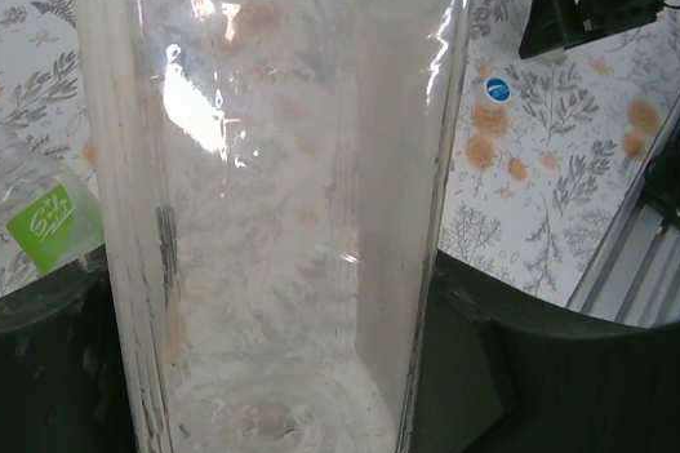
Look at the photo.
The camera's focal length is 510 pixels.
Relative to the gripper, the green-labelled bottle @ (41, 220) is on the left.
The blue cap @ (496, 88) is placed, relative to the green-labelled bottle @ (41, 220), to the right in this shot.
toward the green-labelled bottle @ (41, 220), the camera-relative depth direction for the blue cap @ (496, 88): closer
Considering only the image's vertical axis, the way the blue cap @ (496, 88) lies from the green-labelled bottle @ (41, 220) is up.
